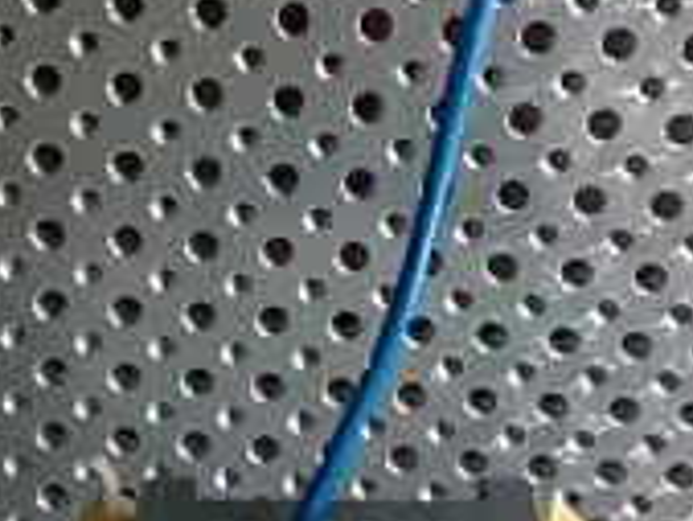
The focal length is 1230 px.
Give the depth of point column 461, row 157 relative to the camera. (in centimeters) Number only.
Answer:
32
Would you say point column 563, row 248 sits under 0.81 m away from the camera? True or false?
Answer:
True
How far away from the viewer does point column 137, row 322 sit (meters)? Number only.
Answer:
0.33
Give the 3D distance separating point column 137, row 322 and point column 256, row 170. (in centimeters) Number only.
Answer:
5
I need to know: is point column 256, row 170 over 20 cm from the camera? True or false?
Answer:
True
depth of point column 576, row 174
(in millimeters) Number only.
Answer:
322
